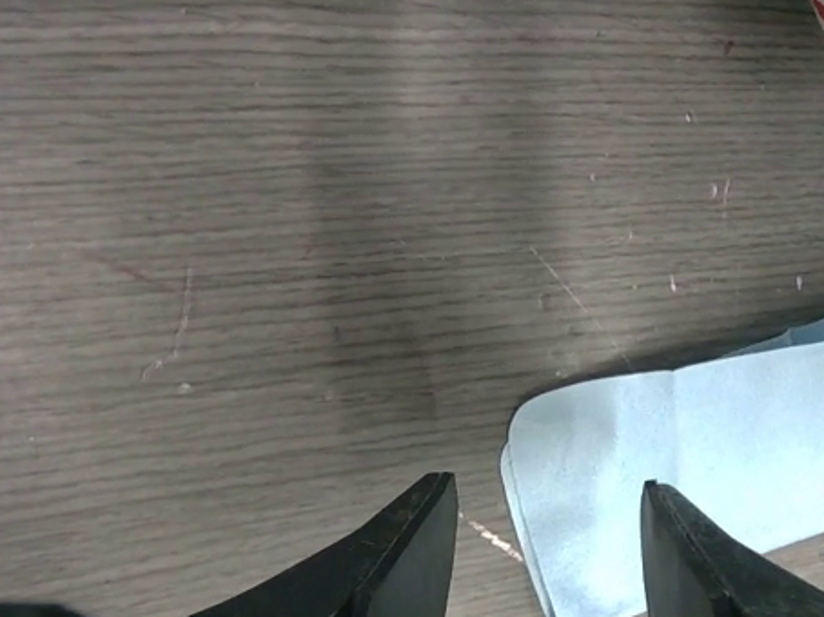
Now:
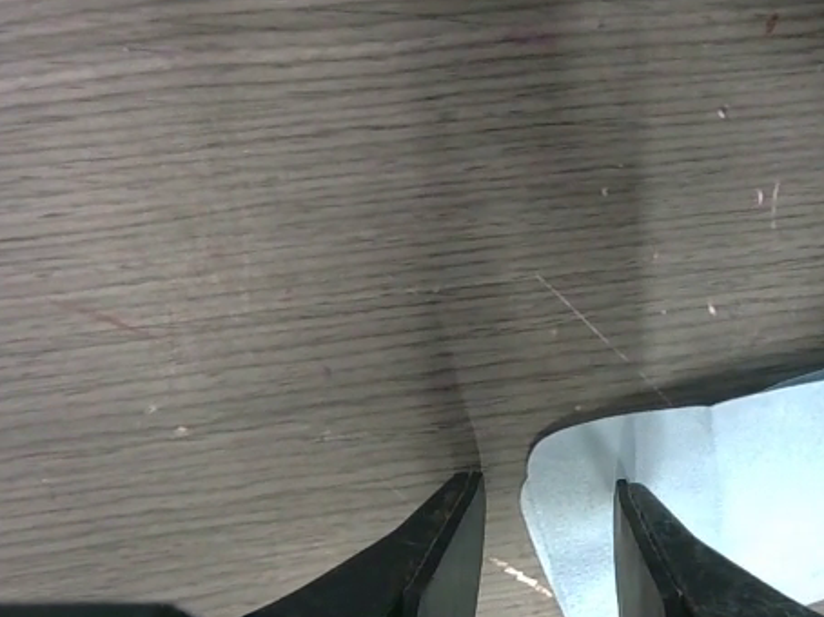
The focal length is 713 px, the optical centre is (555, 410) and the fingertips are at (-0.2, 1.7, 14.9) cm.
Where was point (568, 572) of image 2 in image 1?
[541, 534]
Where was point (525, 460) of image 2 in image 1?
[508, 422]
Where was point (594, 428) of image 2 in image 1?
[573, 392]
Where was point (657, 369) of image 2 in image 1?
[627, 338]
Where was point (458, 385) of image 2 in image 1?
[455, 348]
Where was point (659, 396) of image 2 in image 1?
[626, 364]
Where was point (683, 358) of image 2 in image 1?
[648, 329]
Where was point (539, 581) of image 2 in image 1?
[512, 545]
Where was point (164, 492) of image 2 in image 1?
[157, 453]
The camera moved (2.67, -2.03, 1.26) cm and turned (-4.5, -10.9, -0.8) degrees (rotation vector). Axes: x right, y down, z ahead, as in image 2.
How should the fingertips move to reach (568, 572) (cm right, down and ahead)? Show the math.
In image 1: (541, 534)
Lens distortion: small
Corrected for the turn = (541, 534) rotated by (4.5, 10.9, 0.8) degrees = (676, 479)
Parallax in x = 676 - 568 = 108 px
Pixels from centre = 676 - 555 = 121 px
Depth = (focal length * move right - pixels from centre * move ahead) / parallax = (713 * 2.67 - 121 * 1.26) / 108 = (1903.71 - 152.46) / 108 = 1751.25 / 108 = 16.2 cm
Right of the camera = (x - centre x) * depth / focal length = (568 - 555) * 16.2 / 713 = 0.3 cm
Down from the camera = (y - centre y) * depth / focal length = (572 - 410) * 16.2 / 713 = 3.7 cm
From the fingertips = (right, down, depth) - fingertips = (0.3, 3.7, 16.2) - (-0.2, 1.7, 14.9) = (0.5, 2.0, 1.3) cm
Would closing now pinch that exact spot? no
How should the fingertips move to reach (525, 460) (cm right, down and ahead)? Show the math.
In image 1: (508, 422)
Lens distortion: small
Corrected for the turn = (508, 422) rotated by (4.5, 10.9, 0.8) degrees = (645, 366)
Parallax in x = 645 - 525 = 120 px
Pixels from centre = 645 - 555 = 90 px
Depth = (focal length * move right - pixels from centre * move ahead) / parallax = (713 * 2.67 - 90 * 1.26) / 120 = (1903.71 - 113.4) / 120 = 1790.31 / 120 = 14.9 cm
Right of the camera = (x - centre x) * depth / focal length = (525 - 555) * 14.9 / 713 = -0.6 cm
Down from the camera = (y - centre y) * depth / focal length = (460 - 410) * 14.9 / 713 = 1.0 cm
From the fingertips = (right, down, depth) - fingertips = (-0.6, 1.0, 14.9) - (-0.2, 1.7, 14.9) = (-0.4, -0.7, 0.0) cm
Would closing now pinch that exact spot? yes
